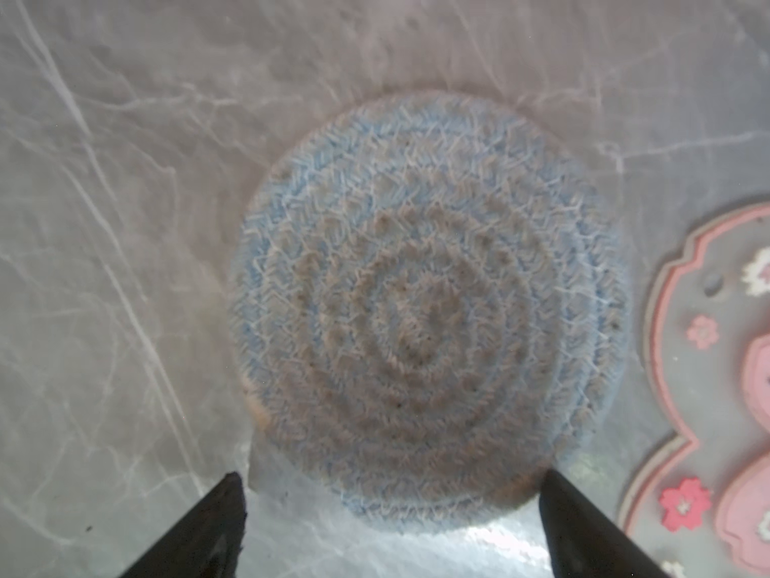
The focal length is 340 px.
Prompt: How far away is the flower coaster at column 767, row 356 from the hand's fingertips? Give it in m.
Response: around 0.110 m

Prompt: How far away is the grey-blue knitted round coaster at column 429, row 311 from the hand's fingertips? Give it in m.
Response: around 0.049 m

